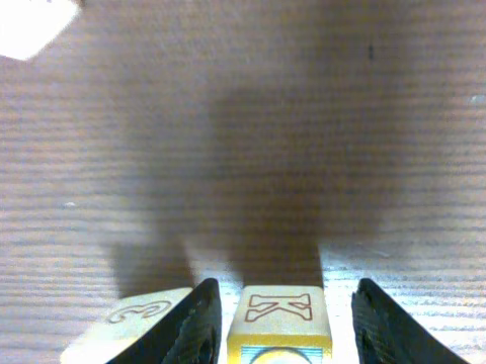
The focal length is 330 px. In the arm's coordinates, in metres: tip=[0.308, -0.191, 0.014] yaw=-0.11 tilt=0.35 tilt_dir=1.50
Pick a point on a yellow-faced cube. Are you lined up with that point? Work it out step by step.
Yellow-faced cube: pixel (279, 332)
Going straight down, the gripper lands at: (281, 281)
Gap right in the image: about 0.001 m
Gap up in the image: about -0.006 m
Image right, in the arm's axes = (cos(yaw), sin(yaw)) = (cos(-0.11), sin(-0.11)) = (0.994, -0.110)
Image up, in the arm's axes = (-sin(yaw), cos(yaw)) = (0.110, 0.994)
Move = gap right * image right + gap up * image up = 0.001 * (0.994, -0.110) + (-0.006) * (0.110, 0.994) = (0.000, -0.006) m
Target = tip + move = (0.308, -0.191) + (0.000, -0.006) = (0.308, -0.197) m
Length of the move = sqrt(0.000^2 + (-0.006)^2) = 0.006 m
Lined up (within 0.02 m)? 0.006 < 0.02, so yes
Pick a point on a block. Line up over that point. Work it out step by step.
Block: pixel (8, 28)
Going straight down, the gripper lands at: (281, 281)
Gap right in the image: about -0.081 m
Gap up in the image: about 0.078 m
Image right, in the arm's axes = (cos(yaw), sin(yaw)) = (cos(-0.11), sin(-0.11)) = (0.994, -0.110)
Image up, in the arm's axes = (-sin(yaw), cos(yaw)) = (0.110, 0.994)
Move = gap right * image right + gap up * image up = -0.081 * (0.994, -0.110) + 0.078 * (0.110, 0.994) = (-0.072, 0.086) m
Target = tip + move = (0.308, -0.191) + (-0.072, 0.086) = (0.236, -0.105) m
Length of the move = sqrt((-0.072)^2 + 0.086^2) = 0.112 m
Lined up before moving (within 0.02 m)? 0.112 >= 0.02, so no
